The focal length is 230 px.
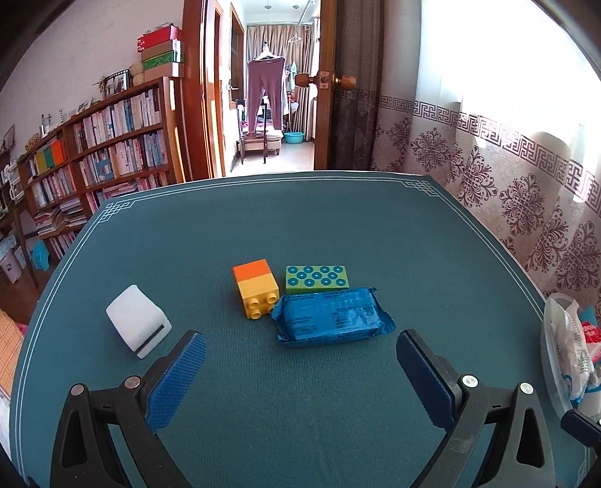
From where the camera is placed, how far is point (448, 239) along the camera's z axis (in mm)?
308

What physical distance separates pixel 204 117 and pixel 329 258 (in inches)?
52.92

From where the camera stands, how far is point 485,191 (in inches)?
14.36

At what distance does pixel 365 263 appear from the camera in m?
0.262

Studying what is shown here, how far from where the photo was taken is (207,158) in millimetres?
1318

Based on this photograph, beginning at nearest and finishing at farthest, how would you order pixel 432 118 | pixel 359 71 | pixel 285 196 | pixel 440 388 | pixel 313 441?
pixel 440 388 → pixel 313 441 → pixel 285 196 → pixel 432 118 → pixel 359 71

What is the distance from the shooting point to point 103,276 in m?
0.229

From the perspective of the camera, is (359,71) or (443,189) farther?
(359,71)

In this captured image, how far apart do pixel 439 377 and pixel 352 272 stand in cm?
18.7

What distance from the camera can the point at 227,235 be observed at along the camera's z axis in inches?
11.67

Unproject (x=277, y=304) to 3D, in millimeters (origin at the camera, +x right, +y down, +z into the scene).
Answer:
(-19, 52, 194)

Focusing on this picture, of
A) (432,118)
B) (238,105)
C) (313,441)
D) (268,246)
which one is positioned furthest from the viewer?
(238,105)

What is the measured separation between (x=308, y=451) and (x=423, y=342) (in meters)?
0.113

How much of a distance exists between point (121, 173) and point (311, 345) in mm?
1537

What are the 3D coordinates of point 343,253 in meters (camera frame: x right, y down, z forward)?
(0.051, 0.011, 0.274)

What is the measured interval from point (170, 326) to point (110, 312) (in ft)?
0.215

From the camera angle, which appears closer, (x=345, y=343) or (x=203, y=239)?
(x=345, y=343)

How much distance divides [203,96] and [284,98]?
152.1 centimetres

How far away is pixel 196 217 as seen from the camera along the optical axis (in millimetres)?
330

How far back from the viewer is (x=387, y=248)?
285 mm

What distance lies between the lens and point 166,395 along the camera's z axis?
0.206ft

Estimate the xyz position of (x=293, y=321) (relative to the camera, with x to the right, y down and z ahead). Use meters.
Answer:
(-0.005, 0.061, 0.176)

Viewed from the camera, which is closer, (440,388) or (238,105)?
(440,388)
